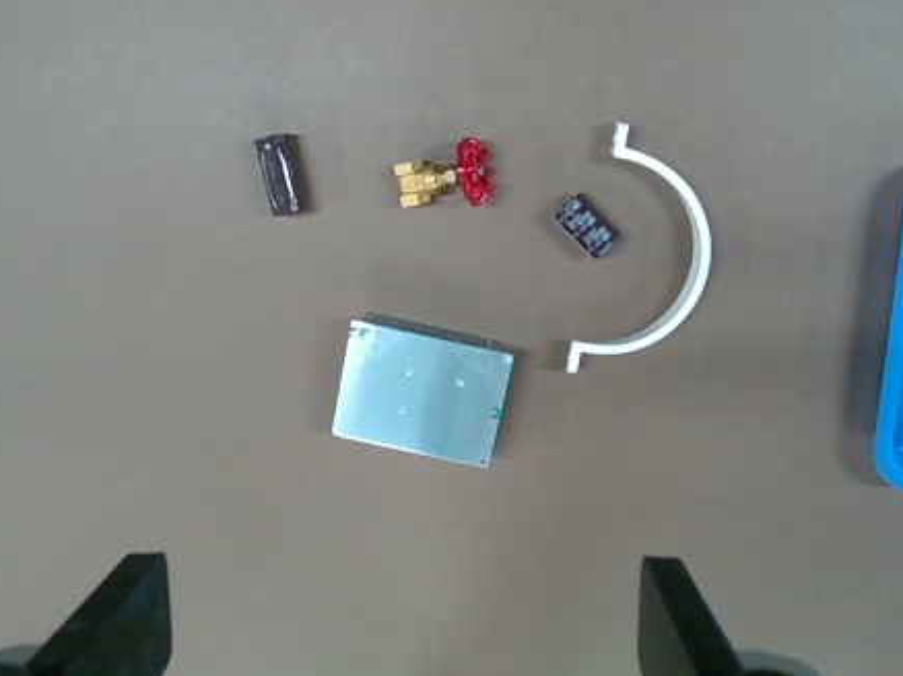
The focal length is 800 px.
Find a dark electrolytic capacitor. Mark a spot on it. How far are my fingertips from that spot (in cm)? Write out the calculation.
Where the fingertips would meet: pixel (403, 601), depth: about 16.4 cm
Dark electrolytic capacitor: pixel (279, 151), depth: about 62.0 cm
Ahead = object depth - fingertip depth = 62.0 - 16.4 = 45.6 cm
Right of the fingertips: about -12.5 cm
Down from the fingertips: about -17.7 cm
Straight-line distance = sqrt(ahead^2 + right^2 + down^2) = sqrt(45.6^2 + (-12.5)^2 + (-17.7)^2) = 50.5 cm
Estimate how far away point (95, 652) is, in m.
0.121
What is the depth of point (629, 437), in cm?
67.0
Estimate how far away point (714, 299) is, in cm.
64.3
